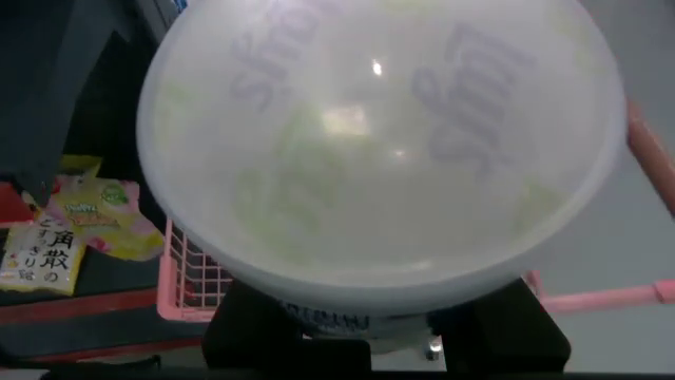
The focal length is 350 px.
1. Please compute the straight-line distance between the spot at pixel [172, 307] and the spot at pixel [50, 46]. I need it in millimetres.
295
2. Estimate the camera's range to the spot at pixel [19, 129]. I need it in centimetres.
27.1
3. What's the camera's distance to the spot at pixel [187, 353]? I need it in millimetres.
960
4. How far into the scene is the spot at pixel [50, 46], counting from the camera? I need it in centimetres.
31.1
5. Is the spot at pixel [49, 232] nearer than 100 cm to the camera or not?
Yes
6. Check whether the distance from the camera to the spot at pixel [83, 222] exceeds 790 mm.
No
